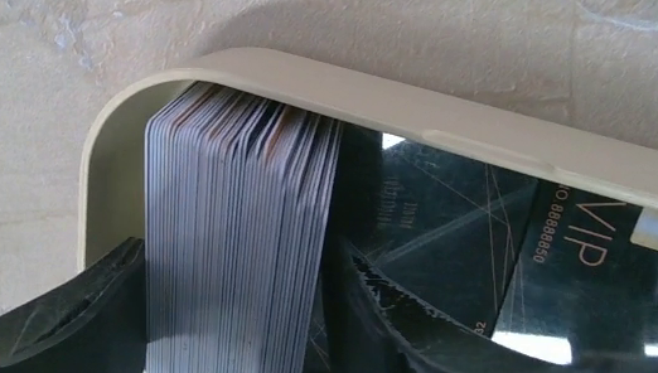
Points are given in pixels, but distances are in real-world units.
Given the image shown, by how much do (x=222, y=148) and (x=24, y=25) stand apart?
0.114m

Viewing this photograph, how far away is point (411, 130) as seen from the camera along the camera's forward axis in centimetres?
12.4

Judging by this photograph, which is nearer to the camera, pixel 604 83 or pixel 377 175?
pixel 604 83

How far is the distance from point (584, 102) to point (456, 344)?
0.300ft

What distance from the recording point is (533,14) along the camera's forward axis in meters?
0.139

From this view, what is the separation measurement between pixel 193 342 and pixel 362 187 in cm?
6.6

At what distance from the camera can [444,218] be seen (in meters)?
0.163

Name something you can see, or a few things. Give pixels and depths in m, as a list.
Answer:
- tan tray (480, 132): 0.130 m

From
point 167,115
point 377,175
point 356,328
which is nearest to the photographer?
point 356,328

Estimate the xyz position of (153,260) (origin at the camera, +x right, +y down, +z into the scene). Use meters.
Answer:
(-0.042, 0.017, 0.126)

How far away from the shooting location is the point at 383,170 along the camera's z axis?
0.528 feet

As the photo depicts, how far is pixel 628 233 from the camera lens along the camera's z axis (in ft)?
0.491

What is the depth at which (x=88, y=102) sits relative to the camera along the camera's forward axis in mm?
181

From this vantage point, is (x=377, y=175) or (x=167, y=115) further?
(x=377, y=175)

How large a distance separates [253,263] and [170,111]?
4.0 cm

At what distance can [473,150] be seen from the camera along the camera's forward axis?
12.4 cm

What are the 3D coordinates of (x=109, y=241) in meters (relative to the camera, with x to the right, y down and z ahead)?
(-0.067, 0.017, 0.159)

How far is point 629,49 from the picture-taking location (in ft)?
0.451
